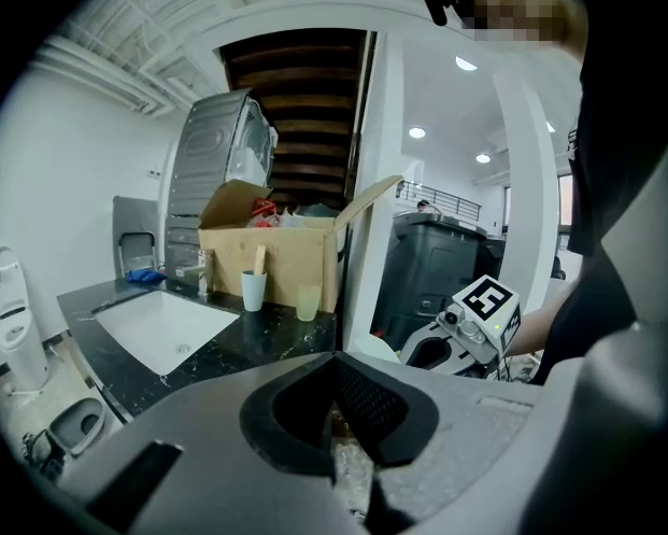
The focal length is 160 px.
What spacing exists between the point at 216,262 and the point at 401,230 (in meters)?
0.94

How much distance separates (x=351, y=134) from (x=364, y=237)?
1.34m

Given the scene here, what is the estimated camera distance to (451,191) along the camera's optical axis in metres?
4.26

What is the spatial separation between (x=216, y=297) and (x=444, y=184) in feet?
19.82

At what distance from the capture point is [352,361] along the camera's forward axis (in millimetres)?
93

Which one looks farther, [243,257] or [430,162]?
[430,162]

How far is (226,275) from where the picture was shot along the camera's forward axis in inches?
21.83

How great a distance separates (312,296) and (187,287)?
549 millimetres

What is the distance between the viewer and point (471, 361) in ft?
0.48

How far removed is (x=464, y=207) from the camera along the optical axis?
14.957 ft

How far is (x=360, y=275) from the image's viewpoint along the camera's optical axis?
785 mm

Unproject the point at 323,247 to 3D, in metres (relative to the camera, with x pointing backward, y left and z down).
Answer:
(-0.479, 0.032, -0.061)

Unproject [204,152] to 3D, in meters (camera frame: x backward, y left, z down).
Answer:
(-0.694, 0.765, -0.685)

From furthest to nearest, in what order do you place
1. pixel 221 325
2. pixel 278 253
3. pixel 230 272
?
pixel 230 272 → pixel 278 253 → pixel 221 325

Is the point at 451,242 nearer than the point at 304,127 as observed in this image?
Yes

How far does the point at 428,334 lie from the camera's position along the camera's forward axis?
8.31 inches

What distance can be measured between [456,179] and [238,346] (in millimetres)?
6333

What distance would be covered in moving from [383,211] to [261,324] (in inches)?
25.77

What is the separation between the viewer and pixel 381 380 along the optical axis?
62 millimetres

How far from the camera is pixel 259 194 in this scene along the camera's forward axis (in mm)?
800

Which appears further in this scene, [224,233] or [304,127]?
[304,127]

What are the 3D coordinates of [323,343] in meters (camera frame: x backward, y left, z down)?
(-0.386, 0.027, 0.192)

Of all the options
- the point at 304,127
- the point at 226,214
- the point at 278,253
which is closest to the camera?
the point at 278,253
